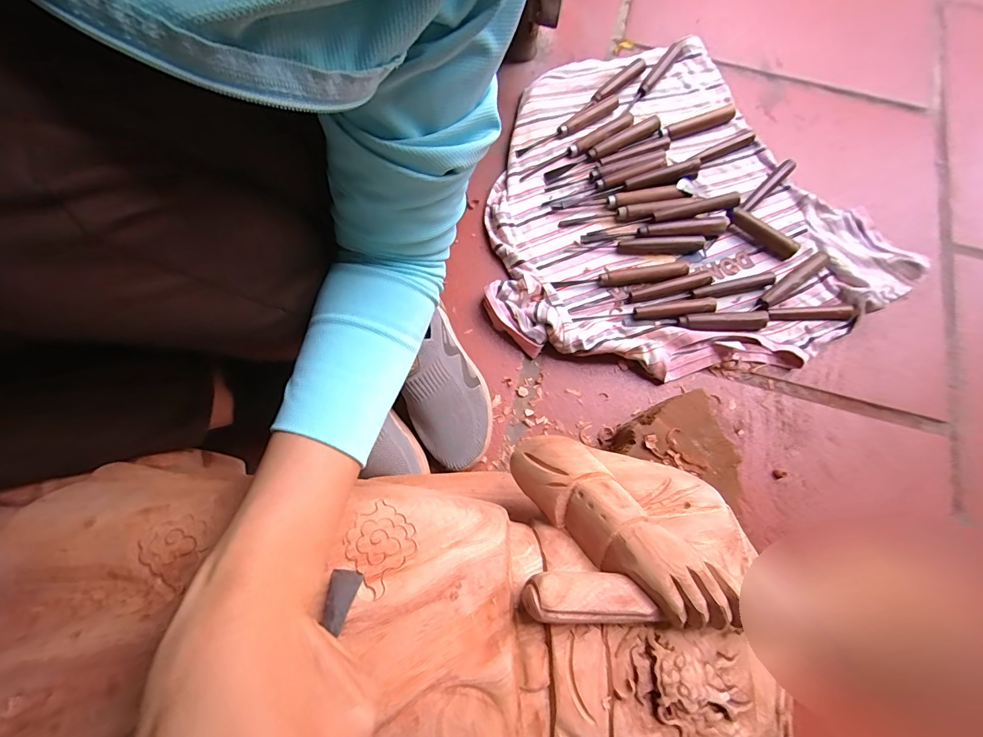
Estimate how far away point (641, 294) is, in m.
0.550
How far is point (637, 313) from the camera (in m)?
0.538
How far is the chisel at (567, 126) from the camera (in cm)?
63.6
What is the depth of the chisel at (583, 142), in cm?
61.7
